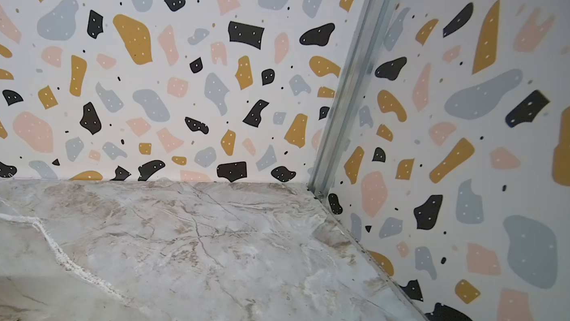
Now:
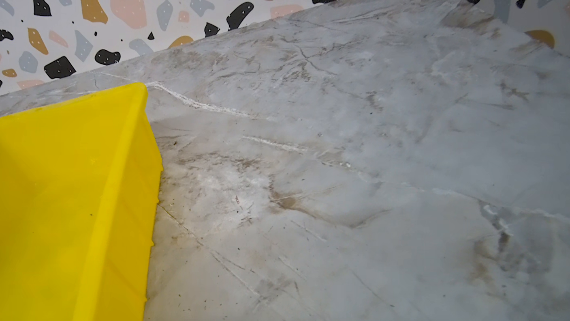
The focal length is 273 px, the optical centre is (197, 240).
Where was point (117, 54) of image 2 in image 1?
[13, 169]
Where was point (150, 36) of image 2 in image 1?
[55, 162]
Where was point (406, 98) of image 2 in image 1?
[281, 317]
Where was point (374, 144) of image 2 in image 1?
out of view
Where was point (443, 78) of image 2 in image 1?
[313, 301]
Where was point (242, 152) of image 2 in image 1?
out of view
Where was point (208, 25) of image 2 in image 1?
[120, 169]
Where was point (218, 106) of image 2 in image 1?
[93, 274]
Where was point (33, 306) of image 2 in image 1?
out of view
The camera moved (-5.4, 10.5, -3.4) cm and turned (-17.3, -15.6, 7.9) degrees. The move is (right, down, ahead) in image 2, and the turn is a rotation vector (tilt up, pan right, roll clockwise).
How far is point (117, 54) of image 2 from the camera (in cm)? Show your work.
In image 1: (13, 169)
Lens distortion: small, but non-square pixels can throw off triangulation
Depth by eye: about 51.4 cm
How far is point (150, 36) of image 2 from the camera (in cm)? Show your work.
In image 1: (55, 162)
Lens distortion: small, but non-square pixels can throw off triangulation
Depth by eye: about 49.3 cm
